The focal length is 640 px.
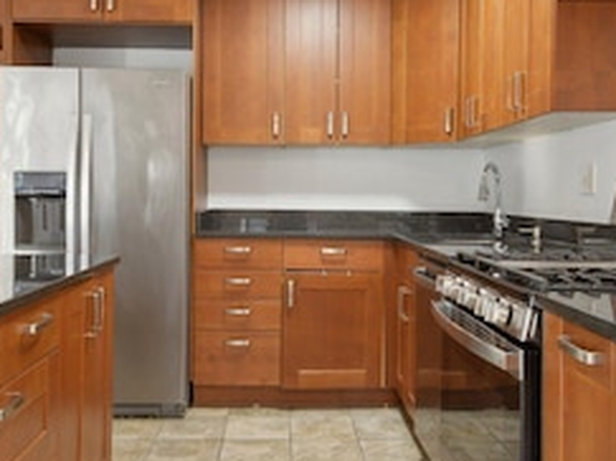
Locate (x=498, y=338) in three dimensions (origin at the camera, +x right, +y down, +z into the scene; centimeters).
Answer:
(45, 25, 155)

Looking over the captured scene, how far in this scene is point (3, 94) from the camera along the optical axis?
120 inches

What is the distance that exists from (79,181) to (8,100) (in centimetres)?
53

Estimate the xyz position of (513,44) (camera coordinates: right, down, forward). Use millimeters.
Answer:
(800, -738, 2528)

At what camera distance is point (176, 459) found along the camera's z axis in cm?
274

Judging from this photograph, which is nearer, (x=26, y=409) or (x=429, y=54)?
(x=26, y=409)

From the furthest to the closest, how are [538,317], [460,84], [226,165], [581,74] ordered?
[226,165], [460,84], [581,74], [538,317]

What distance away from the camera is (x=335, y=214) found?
393 centimetres

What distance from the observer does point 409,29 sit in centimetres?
350

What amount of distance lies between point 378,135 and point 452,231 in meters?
0.79

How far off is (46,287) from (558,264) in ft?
4.39

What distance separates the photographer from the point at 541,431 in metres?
1.41

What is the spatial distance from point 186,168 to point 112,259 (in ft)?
3.39

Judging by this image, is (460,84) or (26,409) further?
(460,84)

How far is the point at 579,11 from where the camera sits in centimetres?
220

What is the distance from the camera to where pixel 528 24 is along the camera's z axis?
2.37 metres

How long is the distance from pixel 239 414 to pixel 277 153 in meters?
1.53

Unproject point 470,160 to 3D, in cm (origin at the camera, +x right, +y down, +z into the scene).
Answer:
(98, -44, 394)

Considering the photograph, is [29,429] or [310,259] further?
[310,259]

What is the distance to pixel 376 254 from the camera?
3.33m

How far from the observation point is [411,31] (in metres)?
3.49

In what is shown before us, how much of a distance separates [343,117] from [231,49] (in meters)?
0.73

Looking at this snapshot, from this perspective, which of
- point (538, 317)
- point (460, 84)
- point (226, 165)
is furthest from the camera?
point (226, 165)
